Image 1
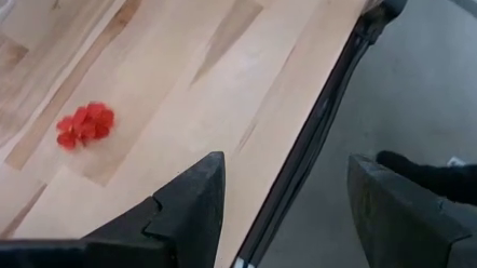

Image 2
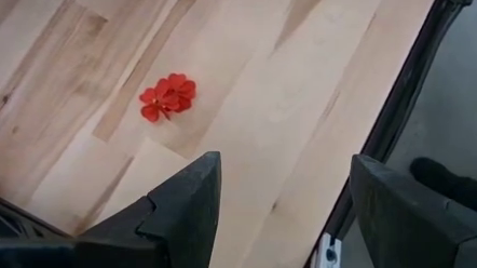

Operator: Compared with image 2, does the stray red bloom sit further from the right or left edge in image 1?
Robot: Right.
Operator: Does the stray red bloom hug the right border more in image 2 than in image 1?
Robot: Yes.
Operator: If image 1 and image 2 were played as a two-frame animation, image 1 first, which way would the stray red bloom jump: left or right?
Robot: Right.
